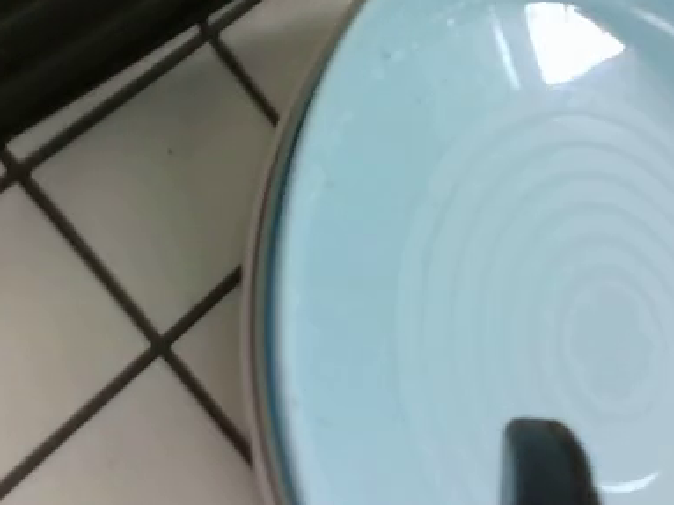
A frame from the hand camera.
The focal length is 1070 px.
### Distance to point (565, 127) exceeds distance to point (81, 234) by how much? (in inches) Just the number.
1.8

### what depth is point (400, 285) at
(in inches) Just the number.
9.4

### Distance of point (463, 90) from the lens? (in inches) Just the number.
10.0

